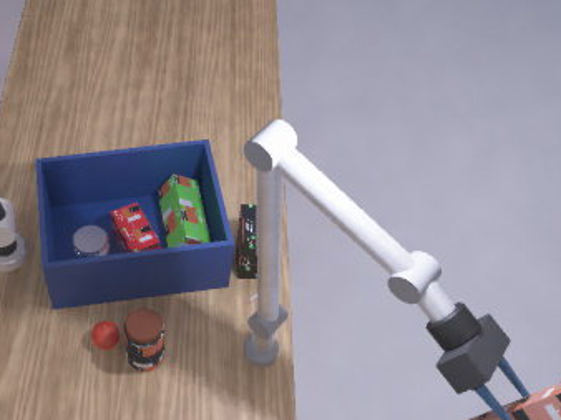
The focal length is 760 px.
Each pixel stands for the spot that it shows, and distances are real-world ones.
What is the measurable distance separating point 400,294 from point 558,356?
165.5 cm

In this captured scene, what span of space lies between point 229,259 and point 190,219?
0.153 m

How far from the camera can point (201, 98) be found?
206.7 cm

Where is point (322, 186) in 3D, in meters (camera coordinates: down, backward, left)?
(-0.034, -1.149, -0.059)

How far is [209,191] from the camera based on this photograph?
5.709 ft

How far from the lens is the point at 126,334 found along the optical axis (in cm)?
147.0

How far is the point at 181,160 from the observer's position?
1.766 m

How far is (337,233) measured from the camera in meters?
2.843

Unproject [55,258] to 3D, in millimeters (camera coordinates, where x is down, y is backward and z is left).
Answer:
(110, -1697, 521)

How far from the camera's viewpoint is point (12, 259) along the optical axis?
1.643 m

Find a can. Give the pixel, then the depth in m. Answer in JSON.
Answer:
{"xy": [90, 241], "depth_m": 1.696}

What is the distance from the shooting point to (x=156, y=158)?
174.0 centimetres

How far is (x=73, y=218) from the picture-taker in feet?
5.814

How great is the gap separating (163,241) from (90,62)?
25.98 inches

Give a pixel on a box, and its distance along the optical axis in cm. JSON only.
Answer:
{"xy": [133, 229], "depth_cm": 167.7}
